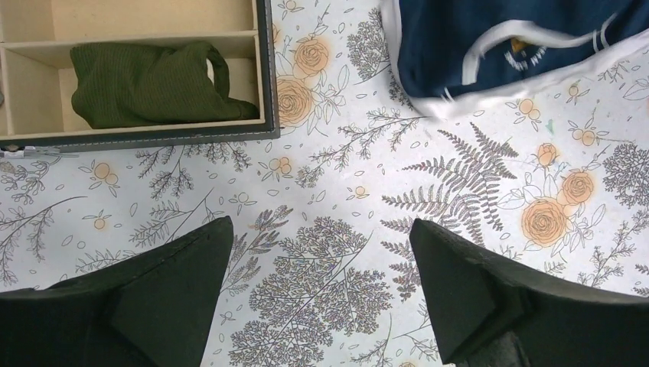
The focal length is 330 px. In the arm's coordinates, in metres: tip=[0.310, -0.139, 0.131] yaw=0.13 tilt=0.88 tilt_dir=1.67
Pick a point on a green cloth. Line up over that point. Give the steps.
Green cloth: at (145, 87)
Where the gripper would land: (317, 211)
Error right in the image ~ -0.108 m
Error up in the image ~ 0.081 m
Image right, in the arm's axes = (cos(yaw), sin(yaw)) = (cos(0.13), sin(0.13)) = (0.992, 0.130)
Image up, in the arm's axes = (-sin(yaw), cos(yaw)) = (-0.130, 0.992)
Move = error right * image right + error up * image up = -0.108 * (0.992, 0.130) + 0.081 * (-0.130, 0.992) = (-0.118, 0.066) m
Goal = tip + move = (0.310, -0.139) + (-0.118, 0.066) = (0.192, -0.073) m
Length of the move = sqrt((-0.118)**2 + 0.066**2) = 0.135 m
Lined up before moving (within 0.02 m)? 0.135 >= 0.02, so no
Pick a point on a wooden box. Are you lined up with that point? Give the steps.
Wooden box: at (46, 26)
Where the gripper would land: (317, 211)
Error right in the image ~ -0.205 m
Error up in the image ~ 0.139 m
Image right, in the arm's axes = (cos(yaw), sin(yaw)) = (cos(0.13), sin(0.13)) = (0.992, 0.130)
Image up, in the arm's axes = (-sin(yaw), cos(yaw)) = (-0.130, 0.992)
Move = error right * image right + error up * image up = -0.205 * (0.992, 0.130) + 0.139 * (-0.130, 0.992) = (-0.221, 0.111) m
Goal = tip + move = (0.310, -0.139) + (-0.221, 0.111) = (0.089, -0.028) m
Length of the move = sqrt((-0.221)**2 + 0.111**2) = 0.247 m
Lined up (within 0.02 m)? 0.247 >= 0.02, so no
